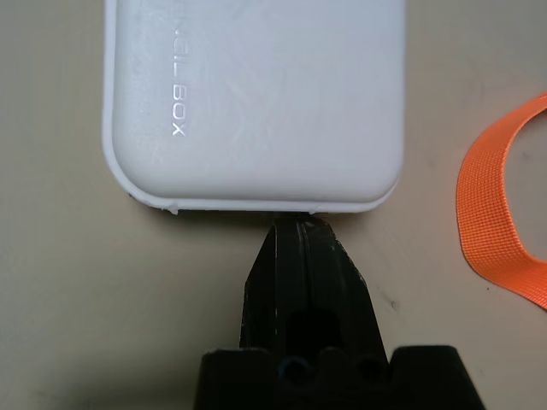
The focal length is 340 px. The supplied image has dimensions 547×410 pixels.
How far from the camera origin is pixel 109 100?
91 millimetres

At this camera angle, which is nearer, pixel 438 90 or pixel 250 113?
pixel 250 113

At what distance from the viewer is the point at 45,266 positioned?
0.297ft

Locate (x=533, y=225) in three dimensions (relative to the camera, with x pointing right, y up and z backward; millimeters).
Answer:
(114, -9, -144)

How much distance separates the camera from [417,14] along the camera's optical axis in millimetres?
154

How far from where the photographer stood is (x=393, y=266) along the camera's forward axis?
4.77 inches

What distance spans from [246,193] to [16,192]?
0.06 meters

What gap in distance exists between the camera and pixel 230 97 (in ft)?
0.31

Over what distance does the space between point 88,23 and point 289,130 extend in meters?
0.08

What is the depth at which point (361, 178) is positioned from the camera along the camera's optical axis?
0.337ft

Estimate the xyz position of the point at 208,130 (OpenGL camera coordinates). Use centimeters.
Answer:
(-1.7, 2.0, -9.2)

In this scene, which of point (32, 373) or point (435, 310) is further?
point (435, 310)

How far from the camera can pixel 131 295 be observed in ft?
0.31

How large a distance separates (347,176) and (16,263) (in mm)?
95

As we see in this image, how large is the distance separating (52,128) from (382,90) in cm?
10.1

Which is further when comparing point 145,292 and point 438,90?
point 438,90

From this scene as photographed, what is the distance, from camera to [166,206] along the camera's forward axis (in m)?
0.09

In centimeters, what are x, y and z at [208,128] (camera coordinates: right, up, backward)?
(-1.7, 2.1, -9.2)

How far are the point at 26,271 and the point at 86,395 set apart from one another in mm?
36

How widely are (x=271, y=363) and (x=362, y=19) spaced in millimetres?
100

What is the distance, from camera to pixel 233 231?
0.354 feet
